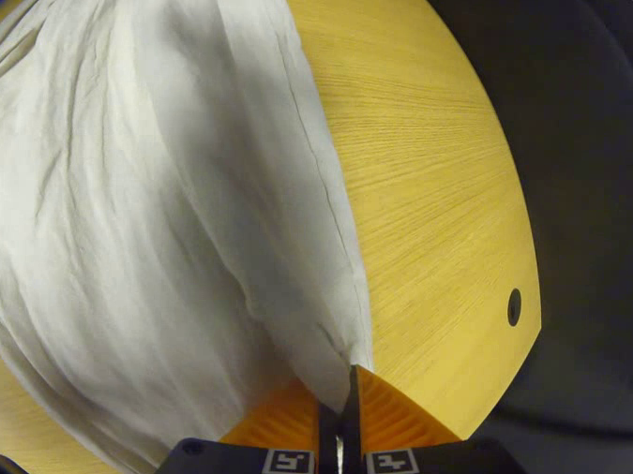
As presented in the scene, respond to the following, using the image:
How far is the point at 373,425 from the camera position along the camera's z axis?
0.083 meters

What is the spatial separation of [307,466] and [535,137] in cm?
49.1

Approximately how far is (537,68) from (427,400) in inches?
19.62

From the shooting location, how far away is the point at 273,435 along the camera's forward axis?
0.260 ft

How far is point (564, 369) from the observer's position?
37.0 centimetres

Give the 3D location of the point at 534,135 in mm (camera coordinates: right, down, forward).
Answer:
(320, -174, 336)

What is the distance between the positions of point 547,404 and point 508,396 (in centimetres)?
9.7

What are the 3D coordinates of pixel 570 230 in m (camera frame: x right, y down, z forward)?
(0.390, -0.012, 0.341)

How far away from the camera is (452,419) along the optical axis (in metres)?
0.261

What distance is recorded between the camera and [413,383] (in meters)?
0.226

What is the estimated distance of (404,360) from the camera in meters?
0.223

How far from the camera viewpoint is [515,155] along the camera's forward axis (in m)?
0.385

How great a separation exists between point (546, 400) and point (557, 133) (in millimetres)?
564

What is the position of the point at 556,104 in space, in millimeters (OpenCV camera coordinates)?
(329, -213, 277)

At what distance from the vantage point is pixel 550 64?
0.248 meters

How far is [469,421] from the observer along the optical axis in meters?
0.284
